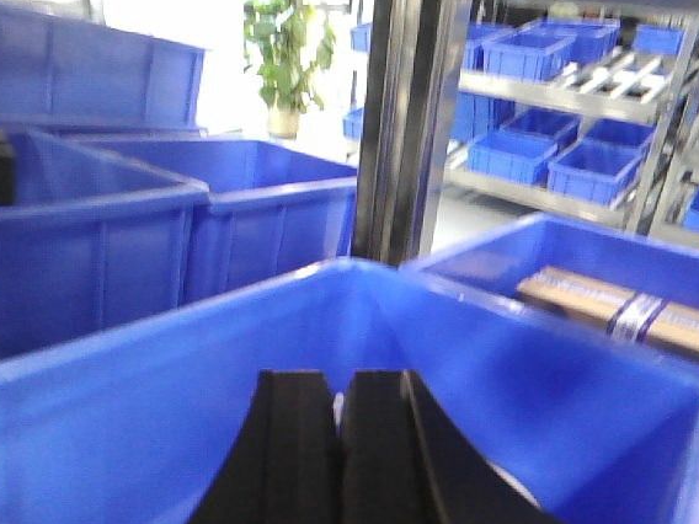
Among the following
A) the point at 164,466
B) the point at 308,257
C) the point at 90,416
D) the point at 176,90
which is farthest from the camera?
the point at 176,90

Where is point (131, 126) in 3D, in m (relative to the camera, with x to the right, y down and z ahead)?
(-0.394, -0.246, 1.090)

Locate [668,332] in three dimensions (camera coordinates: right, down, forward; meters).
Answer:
(0.389, 0.086, 0.763)

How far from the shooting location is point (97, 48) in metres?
1.014

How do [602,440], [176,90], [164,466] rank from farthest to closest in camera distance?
[176,90], [602,440], [164,466]

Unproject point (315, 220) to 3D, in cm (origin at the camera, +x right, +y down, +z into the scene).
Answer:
(-4.9, -6.0, 87.2)

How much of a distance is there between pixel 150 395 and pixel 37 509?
89mm

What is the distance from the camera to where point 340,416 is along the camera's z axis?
103 millimetres

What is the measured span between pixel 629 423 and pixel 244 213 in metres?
0.470

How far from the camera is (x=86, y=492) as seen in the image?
0.385m

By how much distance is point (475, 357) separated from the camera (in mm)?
527

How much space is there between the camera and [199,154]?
40.29 inches

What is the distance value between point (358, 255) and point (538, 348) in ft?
1.461

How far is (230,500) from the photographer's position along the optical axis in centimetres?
7.9

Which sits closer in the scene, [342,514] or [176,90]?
[342,514]

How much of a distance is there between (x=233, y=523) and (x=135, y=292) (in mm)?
614

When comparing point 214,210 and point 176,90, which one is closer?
point 214,210

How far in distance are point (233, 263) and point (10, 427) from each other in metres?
0.438

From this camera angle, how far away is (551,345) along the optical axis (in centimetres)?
49.0

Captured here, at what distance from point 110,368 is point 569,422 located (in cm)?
34.6

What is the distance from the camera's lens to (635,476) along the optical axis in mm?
470

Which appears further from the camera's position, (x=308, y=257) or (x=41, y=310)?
(x=308, y=257)

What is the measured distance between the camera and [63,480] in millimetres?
367
